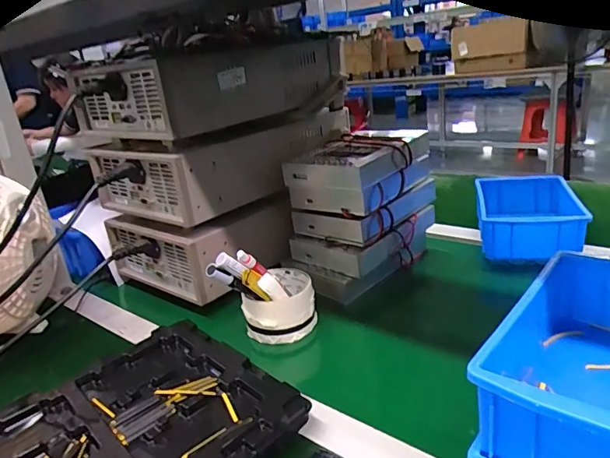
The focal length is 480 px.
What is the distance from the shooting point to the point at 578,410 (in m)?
0.248

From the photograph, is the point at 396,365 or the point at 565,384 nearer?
the point at 565,384

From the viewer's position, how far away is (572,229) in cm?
61.8

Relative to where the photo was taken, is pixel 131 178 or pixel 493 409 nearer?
pixel 493 409

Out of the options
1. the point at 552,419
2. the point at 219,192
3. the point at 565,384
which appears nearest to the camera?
the point at 552,419

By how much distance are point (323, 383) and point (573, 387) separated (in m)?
0.326

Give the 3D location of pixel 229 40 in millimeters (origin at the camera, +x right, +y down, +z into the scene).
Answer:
(-92, -231, 583)

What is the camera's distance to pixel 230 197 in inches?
24.26

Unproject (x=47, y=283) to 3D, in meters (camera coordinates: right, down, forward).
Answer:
(-0.327, 0.069, 0.605)

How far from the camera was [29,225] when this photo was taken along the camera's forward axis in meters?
0.550

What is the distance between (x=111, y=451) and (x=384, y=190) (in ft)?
1.498

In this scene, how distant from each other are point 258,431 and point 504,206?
611mm

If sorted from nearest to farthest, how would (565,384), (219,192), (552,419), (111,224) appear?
(552,419) → (565,384) → (219,192) → (111,224)

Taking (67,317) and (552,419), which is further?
(67,317)

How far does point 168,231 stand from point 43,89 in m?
1.787

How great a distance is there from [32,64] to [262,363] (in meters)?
1.930

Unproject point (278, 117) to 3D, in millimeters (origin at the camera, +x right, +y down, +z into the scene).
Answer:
(-37, -155, 661)

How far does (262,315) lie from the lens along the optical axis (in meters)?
0.538

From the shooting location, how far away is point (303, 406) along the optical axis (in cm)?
39.9

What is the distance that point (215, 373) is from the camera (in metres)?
0.453

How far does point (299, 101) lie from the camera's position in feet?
2.252

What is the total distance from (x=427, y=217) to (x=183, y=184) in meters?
0.356

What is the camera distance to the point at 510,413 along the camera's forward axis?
26.7 cm
